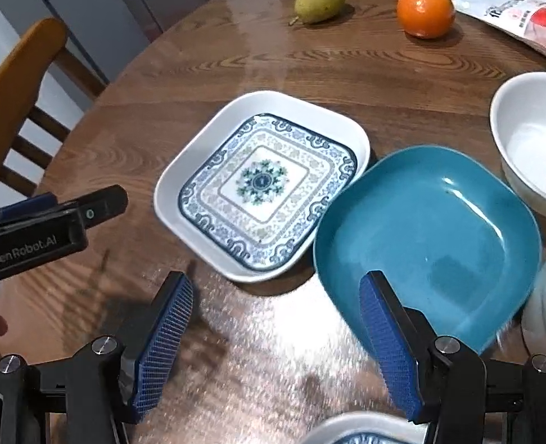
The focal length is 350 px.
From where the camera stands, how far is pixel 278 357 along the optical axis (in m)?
0.207

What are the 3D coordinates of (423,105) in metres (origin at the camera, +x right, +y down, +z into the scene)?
(0.127, -0.095, 0.260)

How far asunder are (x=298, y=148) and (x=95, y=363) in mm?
232

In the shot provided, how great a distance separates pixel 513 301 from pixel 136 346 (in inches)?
7.20

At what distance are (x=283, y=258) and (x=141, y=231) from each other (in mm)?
138

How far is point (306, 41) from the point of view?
350mm

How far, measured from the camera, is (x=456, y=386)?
0.065 meters

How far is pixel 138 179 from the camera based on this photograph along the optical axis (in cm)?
32.7

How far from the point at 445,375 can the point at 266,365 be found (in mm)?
152

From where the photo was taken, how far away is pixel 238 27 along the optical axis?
41.4 centimetres

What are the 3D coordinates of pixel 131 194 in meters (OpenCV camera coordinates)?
(-0.138, -0.024, 0.320)

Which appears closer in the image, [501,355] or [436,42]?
[501,355]

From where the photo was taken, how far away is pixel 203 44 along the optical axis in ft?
1.380

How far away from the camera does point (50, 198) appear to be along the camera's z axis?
0.237m

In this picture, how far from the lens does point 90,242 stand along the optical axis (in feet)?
1.018

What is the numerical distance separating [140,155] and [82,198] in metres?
0.182

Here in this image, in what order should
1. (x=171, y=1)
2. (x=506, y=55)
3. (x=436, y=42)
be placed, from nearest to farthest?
(x=506, y=55)
(x=436, y=42)
(x=171, y=1)

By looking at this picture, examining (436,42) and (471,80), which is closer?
(471,80)

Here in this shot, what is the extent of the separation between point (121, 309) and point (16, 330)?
16.5cm

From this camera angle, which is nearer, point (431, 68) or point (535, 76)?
point (535, 76)

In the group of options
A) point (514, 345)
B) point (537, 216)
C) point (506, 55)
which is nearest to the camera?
point (514, 345)

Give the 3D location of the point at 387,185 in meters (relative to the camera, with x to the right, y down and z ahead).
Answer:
(0.077, -0.023, 0.224)

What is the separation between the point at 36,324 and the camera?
0.284 metres
